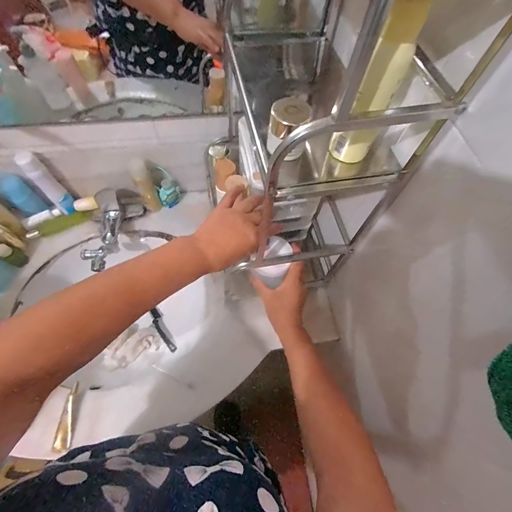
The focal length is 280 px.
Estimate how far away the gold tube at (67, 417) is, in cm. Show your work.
Opposite edges: (77, 381), (61, 453)
Real size: about 12.8 cm
Size in pixels = sqrt((77 - 61)^2 + (453 - 381)^2) = 74 px
Distance from the camera = focal length * real size / size in pixels = 280 * 12.8 / 74 = 48.4 cm
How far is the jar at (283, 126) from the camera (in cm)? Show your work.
Opposite edges: (300, 96), (285, 160)
Real size: about 6.9 cm
Size in pixels = sqrt((300 - 285)^2 + (160 - 96)^2) = 66 px
Distance from the camera = focal length * real size / size in pixels = 280 * 6.9 / 66 = 29.3 cm
